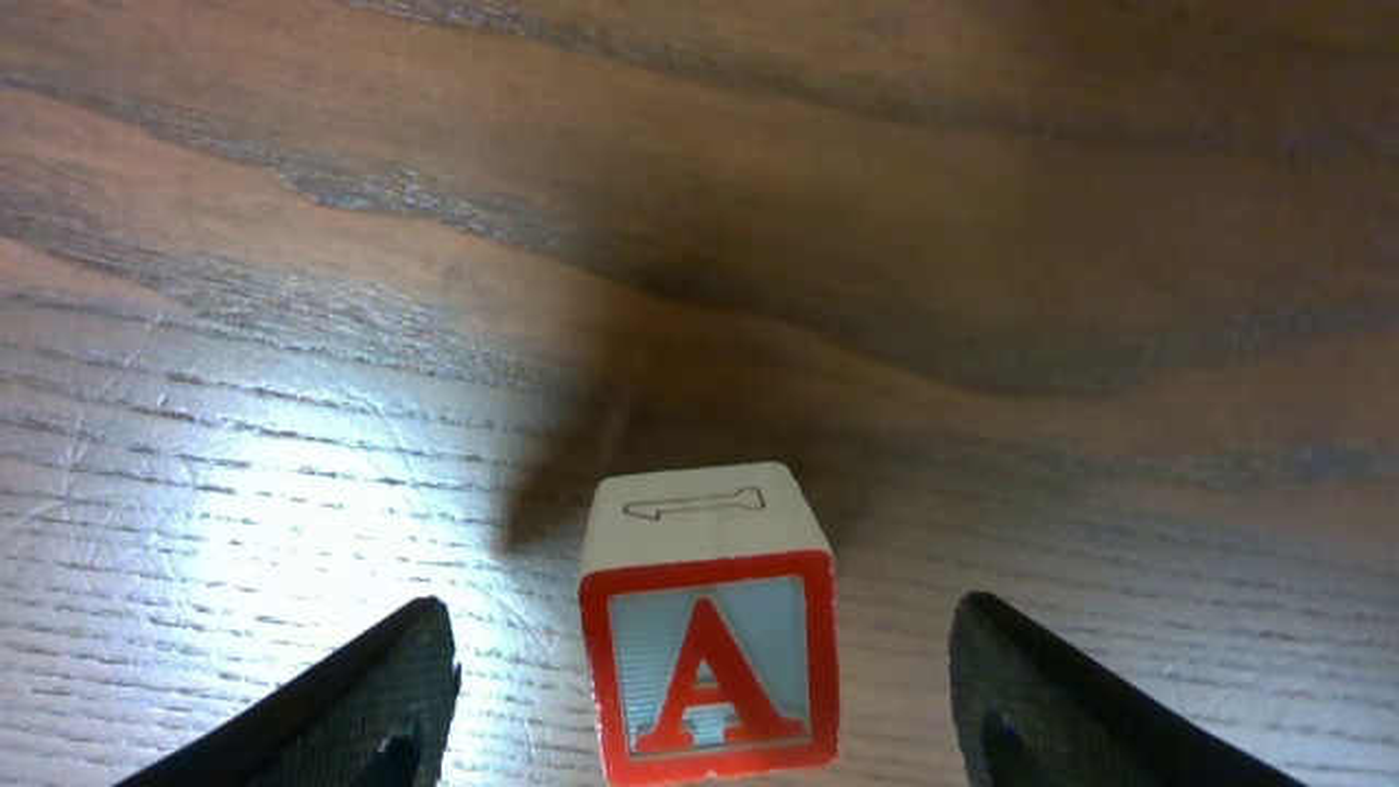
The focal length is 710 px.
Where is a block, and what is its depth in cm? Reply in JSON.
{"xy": [707, 571], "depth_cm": 7.9}
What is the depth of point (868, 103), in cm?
9.7
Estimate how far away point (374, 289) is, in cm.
9.9
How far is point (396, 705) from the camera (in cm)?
8.2
